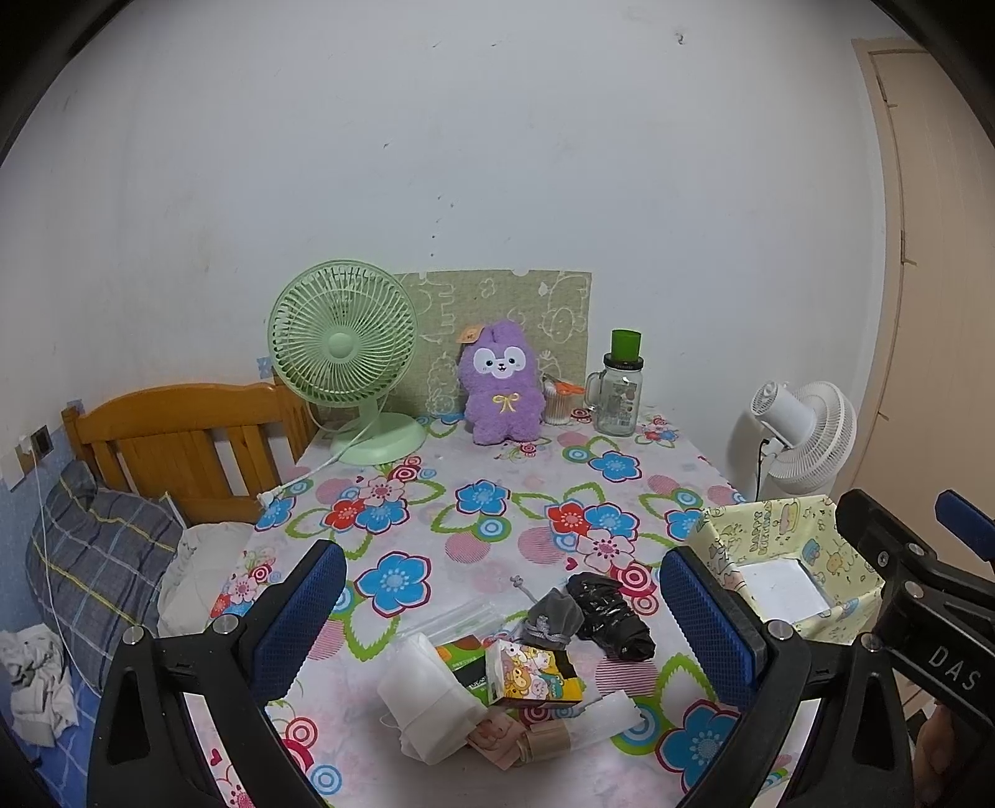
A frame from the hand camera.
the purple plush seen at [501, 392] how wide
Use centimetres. 13.8 cm
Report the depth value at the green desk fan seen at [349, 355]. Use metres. 0.477 m
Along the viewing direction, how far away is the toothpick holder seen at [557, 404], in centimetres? 71.1 cm
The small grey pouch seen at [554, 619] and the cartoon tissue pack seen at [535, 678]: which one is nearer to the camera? The cartoon tissue pack
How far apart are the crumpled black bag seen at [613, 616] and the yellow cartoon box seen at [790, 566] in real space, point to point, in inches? 10.1 in
